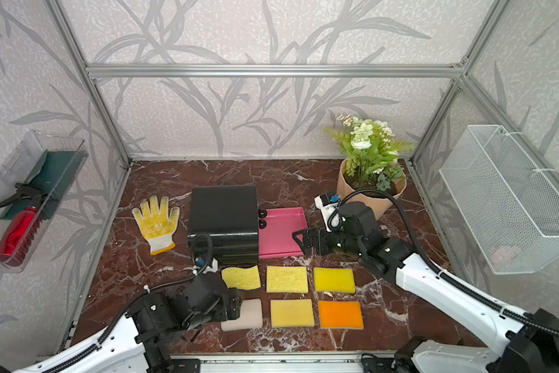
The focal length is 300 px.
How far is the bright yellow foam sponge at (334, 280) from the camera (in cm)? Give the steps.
Opposite edges: (313, 280), (354, 280)
True size: about 12.1 cm
Apparent size = 354 - 313 = 41 px
Depth = focal length * true size / apparent size = 300 * 12.1 / 41 = 88.5 cm
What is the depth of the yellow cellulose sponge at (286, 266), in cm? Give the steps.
Opposite edges: (266, 266), (305, 266)
True size: about 11.9 cm
Apparent size = 305 - 266 = 39 px
Depth = focal length * true size / apparent size = 300 * 11.9 / 39 = 91.5 cm
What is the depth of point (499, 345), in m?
0.43
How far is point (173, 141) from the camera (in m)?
1.21
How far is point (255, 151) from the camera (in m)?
1.25
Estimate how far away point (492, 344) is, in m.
0.44
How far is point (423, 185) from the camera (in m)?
1.21
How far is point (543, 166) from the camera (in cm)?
70.6
